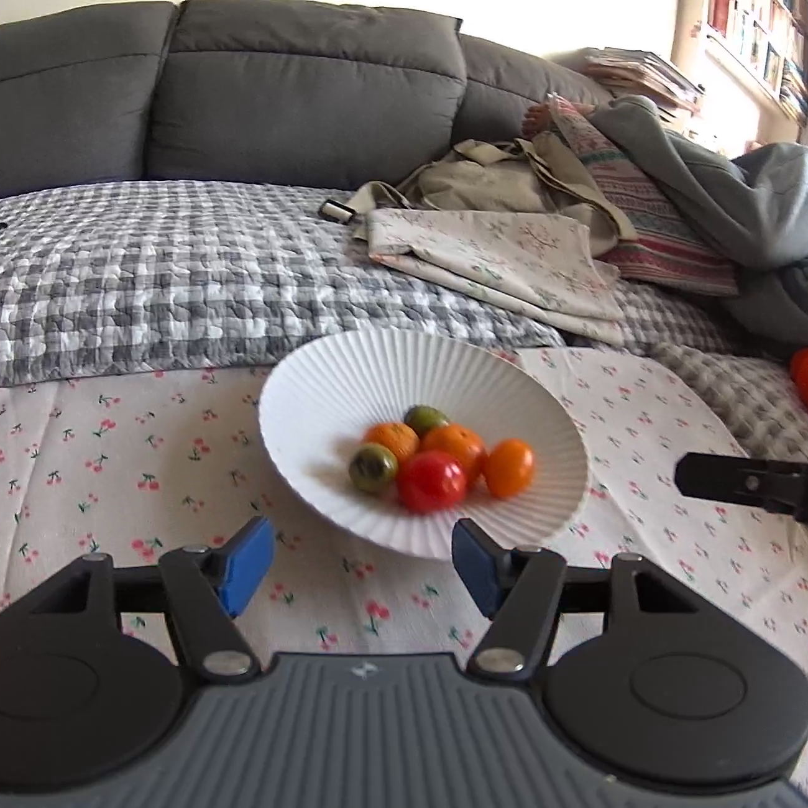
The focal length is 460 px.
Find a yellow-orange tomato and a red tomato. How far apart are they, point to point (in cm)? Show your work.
Yellow-orange tomato: at (509, 470), depth: about 26.1 cm
Red tomato: at (432, 478), depth: about 24.2 cm
Offset in the image plane: about 4.9 cm
Depth offset = 26.1 - 24.2 = 1.9 cm
Distance = sqrt(offset in the image plane^2 + depth offset^2) = sqrt(4.9^2 + 1.9^2) = 5.3 cm
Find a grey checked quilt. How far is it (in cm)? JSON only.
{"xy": [105, 279], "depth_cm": 33.7}
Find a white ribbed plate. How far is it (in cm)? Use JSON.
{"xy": [346, 383], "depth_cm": 32.9}
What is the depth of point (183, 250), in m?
0.383
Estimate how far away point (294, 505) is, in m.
0.264
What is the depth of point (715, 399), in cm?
39.5
